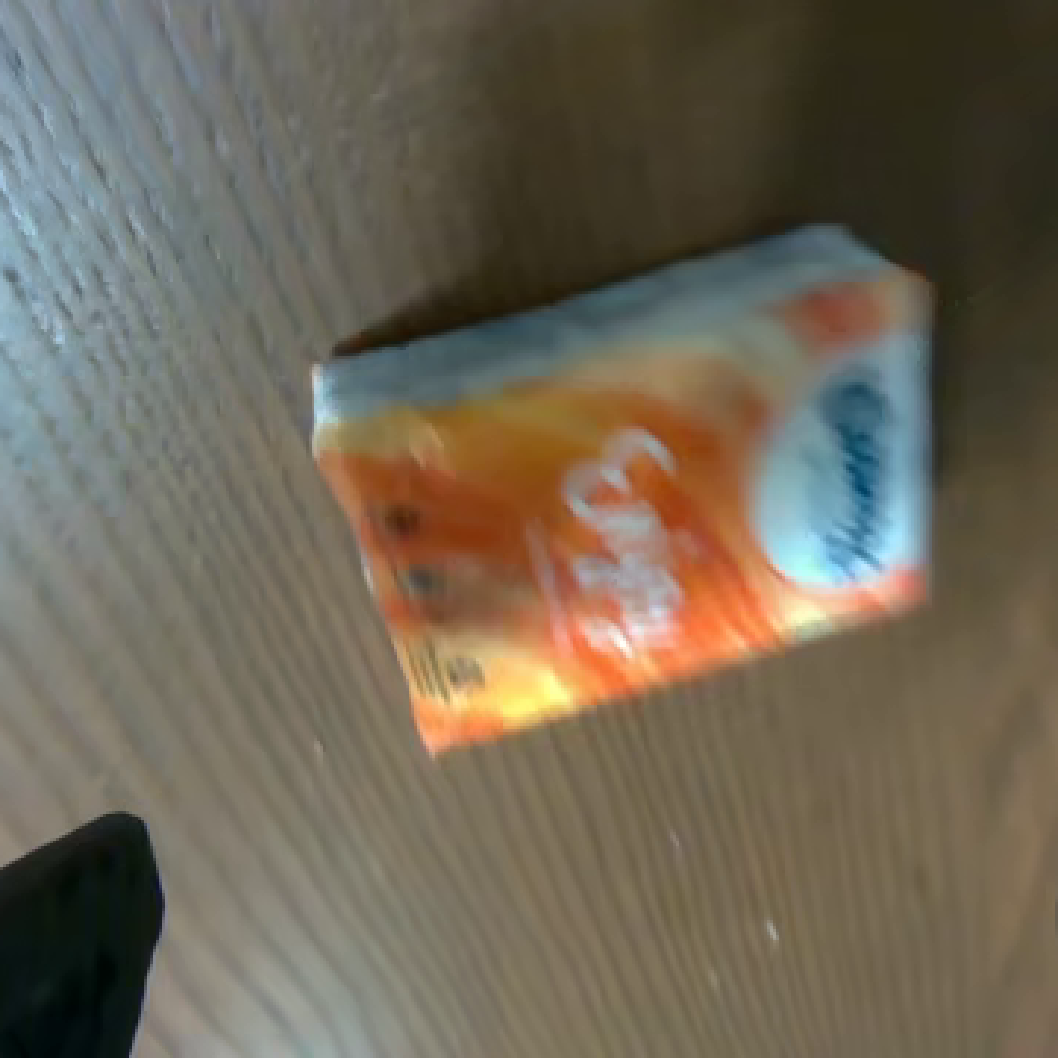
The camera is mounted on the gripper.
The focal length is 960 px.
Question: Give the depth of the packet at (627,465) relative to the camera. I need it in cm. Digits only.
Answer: 10.7

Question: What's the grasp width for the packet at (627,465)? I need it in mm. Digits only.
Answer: 68

